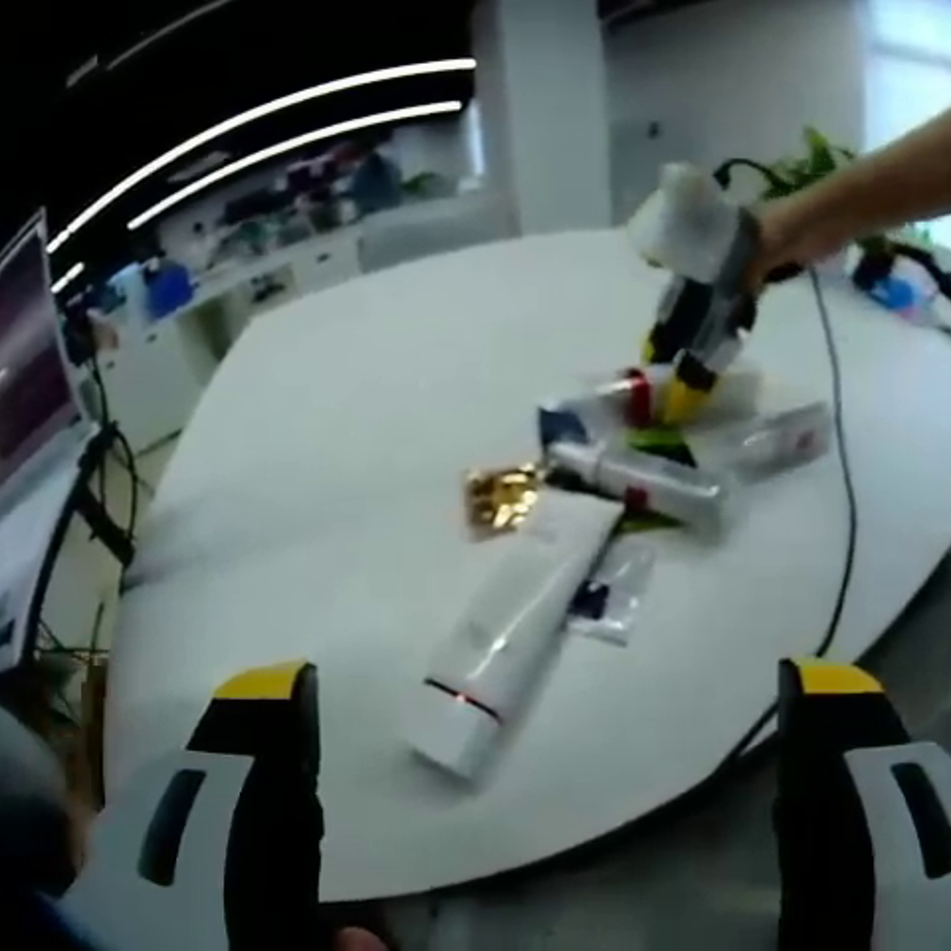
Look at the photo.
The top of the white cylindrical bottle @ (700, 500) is 1.4 inches above the tabletop.
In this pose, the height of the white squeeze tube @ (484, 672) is 1.2 inches.
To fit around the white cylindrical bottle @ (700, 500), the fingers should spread 1.4 inches.
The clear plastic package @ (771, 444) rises 1.3 inches from the tabletop.
